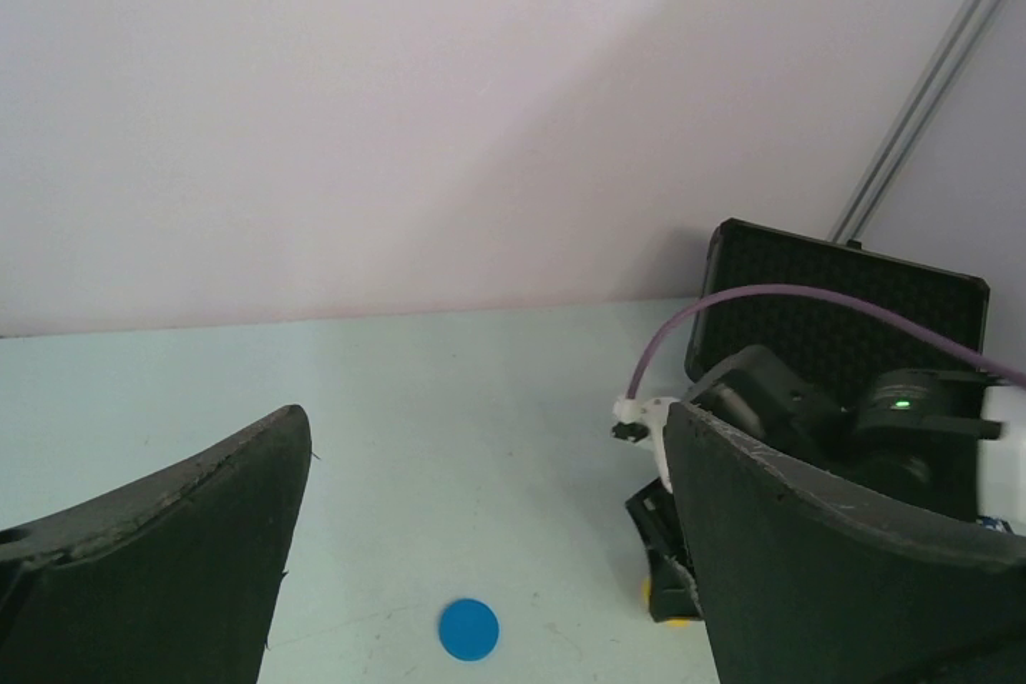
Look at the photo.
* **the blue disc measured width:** 0.049 metres.
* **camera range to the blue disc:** 0.512 metres.
